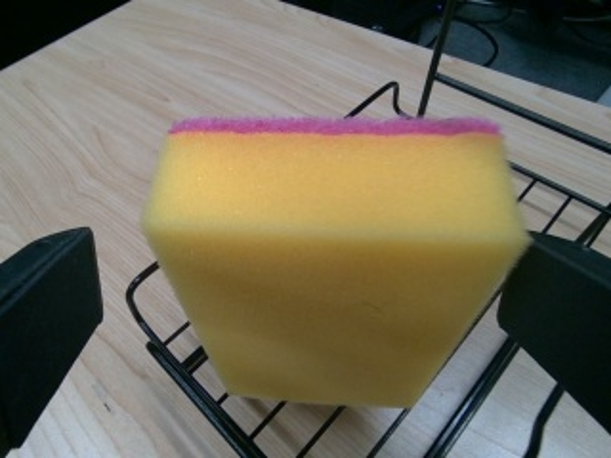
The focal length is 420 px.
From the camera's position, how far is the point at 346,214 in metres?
0.073

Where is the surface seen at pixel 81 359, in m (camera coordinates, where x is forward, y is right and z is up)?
(0.204, -0.116, -0.068)

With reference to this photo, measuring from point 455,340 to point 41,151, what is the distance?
0.321 m

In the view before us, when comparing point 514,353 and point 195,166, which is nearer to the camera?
point 195,166

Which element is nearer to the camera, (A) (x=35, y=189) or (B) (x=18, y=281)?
(B) (x=18, y=281)

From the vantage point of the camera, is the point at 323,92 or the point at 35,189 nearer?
the point at 35,189

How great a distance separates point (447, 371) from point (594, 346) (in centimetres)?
13.5

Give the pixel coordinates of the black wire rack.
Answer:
(193, 367)

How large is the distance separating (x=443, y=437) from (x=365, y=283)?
134mm

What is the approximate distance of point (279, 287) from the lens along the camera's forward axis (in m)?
0.086

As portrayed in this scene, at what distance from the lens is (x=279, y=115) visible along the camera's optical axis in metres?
0.316

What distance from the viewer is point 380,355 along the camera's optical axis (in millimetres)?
112

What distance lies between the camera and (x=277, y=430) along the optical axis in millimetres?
185

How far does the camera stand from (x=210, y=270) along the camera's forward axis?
0.269 ft

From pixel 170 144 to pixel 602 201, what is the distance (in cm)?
26.6

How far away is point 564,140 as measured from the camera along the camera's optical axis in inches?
11.50

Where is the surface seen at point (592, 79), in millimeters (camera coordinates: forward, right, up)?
(1408, 907, 477)

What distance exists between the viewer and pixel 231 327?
4.09 inches
